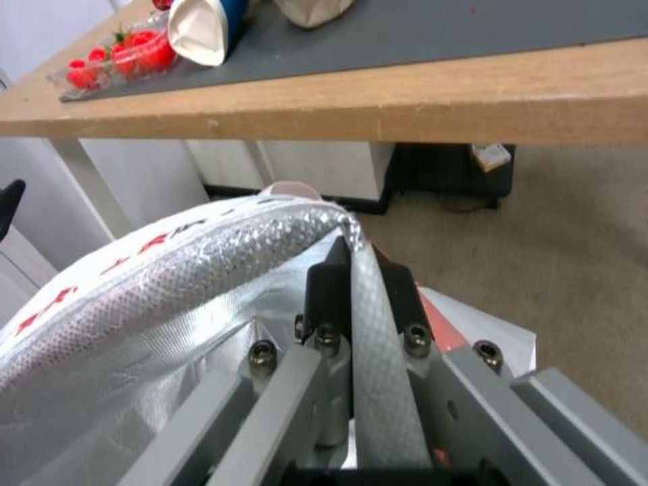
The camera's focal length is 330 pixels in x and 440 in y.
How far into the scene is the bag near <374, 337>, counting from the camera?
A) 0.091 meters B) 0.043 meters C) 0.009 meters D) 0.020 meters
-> A
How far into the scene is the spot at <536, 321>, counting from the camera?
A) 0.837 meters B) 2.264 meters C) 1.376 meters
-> A
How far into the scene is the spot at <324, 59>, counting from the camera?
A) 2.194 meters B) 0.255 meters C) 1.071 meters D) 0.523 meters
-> B
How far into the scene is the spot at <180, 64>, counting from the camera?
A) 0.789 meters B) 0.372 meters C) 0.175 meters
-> B
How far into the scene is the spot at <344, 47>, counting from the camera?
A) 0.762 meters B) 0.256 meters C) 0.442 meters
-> B
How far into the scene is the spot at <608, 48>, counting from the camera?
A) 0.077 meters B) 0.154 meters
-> B
